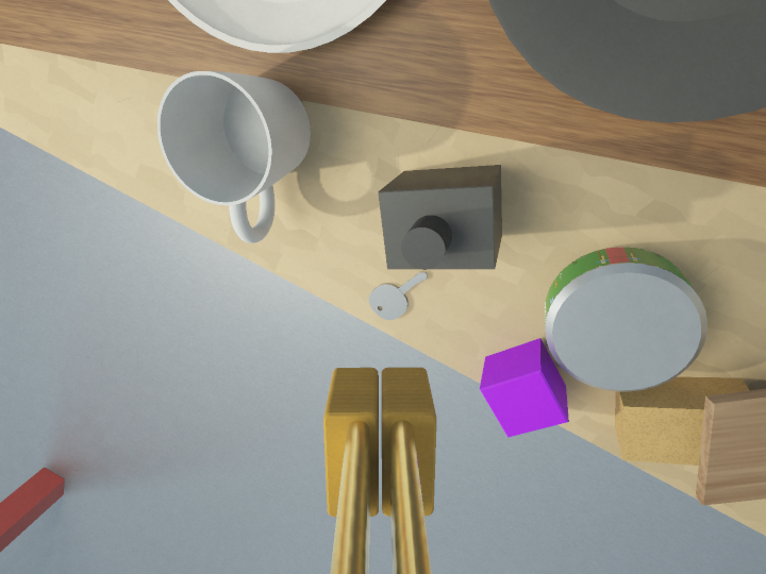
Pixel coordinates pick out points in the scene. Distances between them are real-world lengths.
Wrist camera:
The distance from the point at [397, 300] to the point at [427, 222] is 4.4 inches.
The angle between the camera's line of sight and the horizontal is 60°.
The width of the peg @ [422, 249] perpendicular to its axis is 0.9 inches.
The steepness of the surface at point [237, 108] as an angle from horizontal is 0°.
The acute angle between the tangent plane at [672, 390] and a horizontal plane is 90°.
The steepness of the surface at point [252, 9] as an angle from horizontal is 24°.
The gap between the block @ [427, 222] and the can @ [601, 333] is 1.7 inches.
